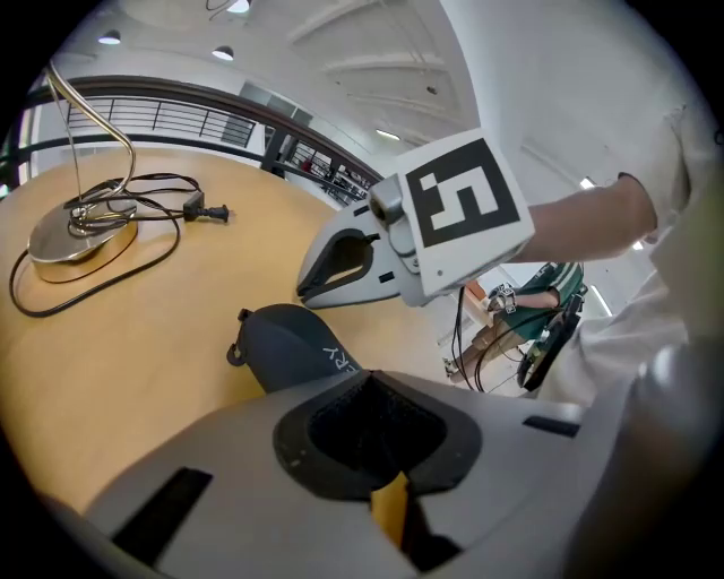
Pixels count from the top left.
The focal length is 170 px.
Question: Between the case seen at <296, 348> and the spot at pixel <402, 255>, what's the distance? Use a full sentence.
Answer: Going straight from the case seen at <296, 348> to the spot at pixel <402, 255> covers 3.8 inches.

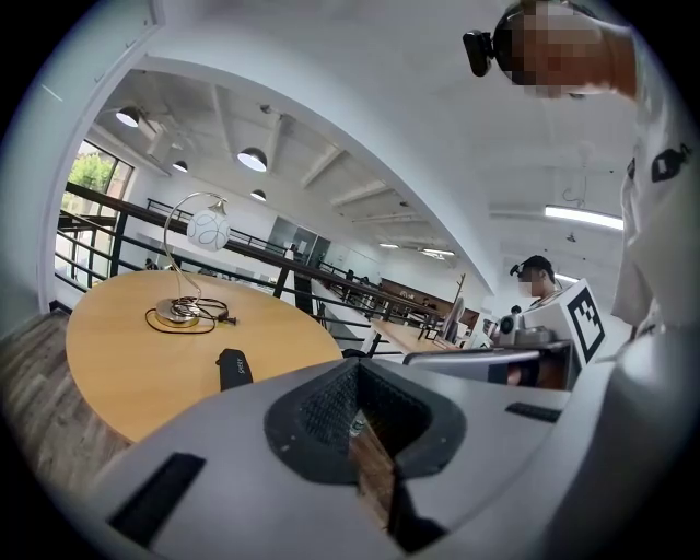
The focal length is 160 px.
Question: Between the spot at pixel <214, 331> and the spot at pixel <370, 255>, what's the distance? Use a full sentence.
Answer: Going straight from the spot at pixel <214, 331> to the spot at pixel <370, 255> covers 256.3 inches.

